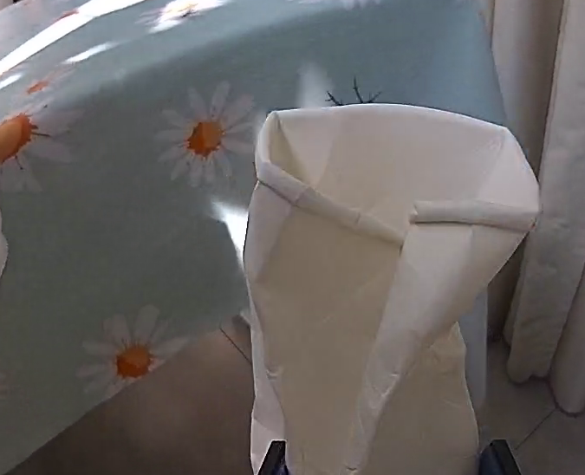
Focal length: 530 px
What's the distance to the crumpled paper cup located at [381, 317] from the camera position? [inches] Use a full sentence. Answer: In this image, the depth of the crumpled paper cup located at [381, 317] is roughly 4 inches.
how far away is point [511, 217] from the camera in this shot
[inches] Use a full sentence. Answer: The z-distance from the camera to point [511, 217] is 3 inches.
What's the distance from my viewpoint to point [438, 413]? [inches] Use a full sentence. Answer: Along the camera's viewing axis, point [438, 413] is 4 inches out.
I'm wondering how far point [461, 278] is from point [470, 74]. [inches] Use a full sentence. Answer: Point [470, 74] and point [461, 278] are 12 inches apart.
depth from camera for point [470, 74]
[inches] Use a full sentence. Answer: From the lens, point [470, 74] is about 14 inches away.
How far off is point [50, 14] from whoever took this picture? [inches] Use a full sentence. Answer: Measured from the camera, point [50, 14] is 17 inches away.
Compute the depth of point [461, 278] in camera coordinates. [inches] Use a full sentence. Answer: The distance from the camera to point [461, 278] is 3 inches.
